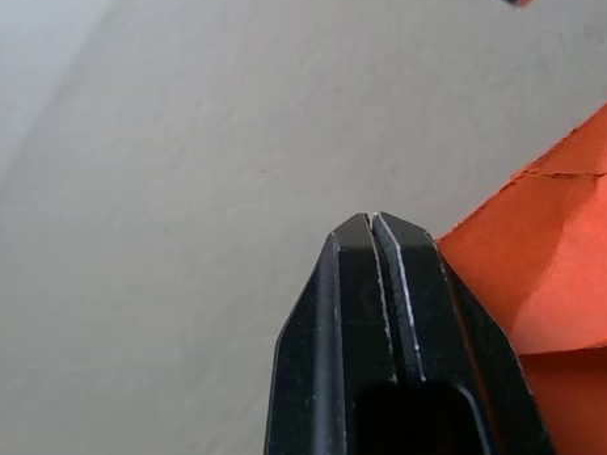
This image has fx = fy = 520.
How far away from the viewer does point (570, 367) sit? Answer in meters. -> 0.077 metres
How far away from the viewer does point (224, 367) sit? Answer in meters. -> 0.095 metres
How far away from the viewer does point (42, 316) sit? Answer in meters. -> 0.110 metres
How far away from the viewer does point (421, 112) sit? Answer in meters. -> 0.110 metres
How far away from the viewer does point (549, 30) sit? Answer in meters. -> 0.111 metres
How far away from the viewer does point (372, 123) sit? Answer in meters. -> 0.112 metres
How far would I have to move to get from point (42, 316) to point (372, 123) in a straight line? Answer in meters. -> 0.081 metres
